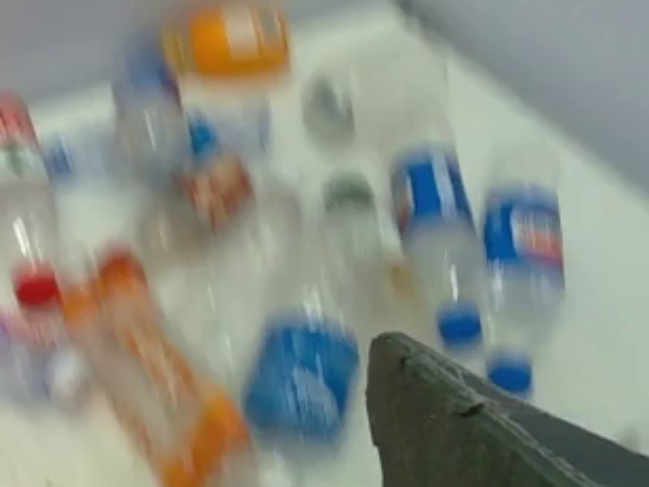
Let me check the distance from point <378, 112> to point <226, 237>. Answer in cm. Answer: 20
Let me check the distance from point <131, 112> to point <631, 302>. Answer in cm. Answer: 42
Let me check the distance from point <146, 51> to point <344, 397>. Answer in cm. Answer: 42
